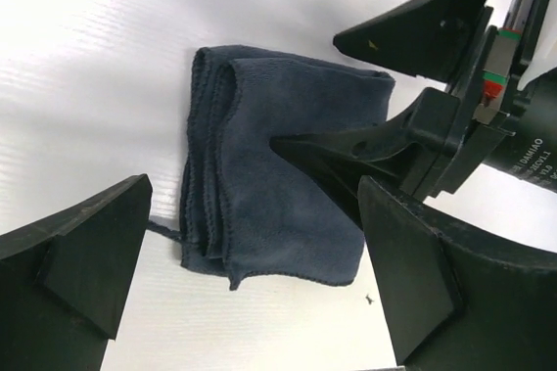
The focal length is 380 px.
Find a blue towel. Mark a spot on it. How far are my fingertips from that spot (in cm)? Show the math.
Where the fingertips would meet: pixel (253, 183), depth ≈ 14.9 cm
Blue towel: pixel (256, 218), depth ≈ 25.2 cm
Forward = object depth − fingertip depth = 25.2 − 14.9 = 10.3 cm
Right of the fingertips ≈ -0.2 cm
Down from the fingertips ≈ 3.4 cm
Total distance = √(forward² + right² + down²) = √(10.3² + (-0.2)² + 3.4²) = 10.8 cm
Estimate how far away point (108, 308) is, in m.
0.112
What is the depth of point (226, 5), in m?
0.233
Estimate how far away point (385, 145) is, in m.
0.162
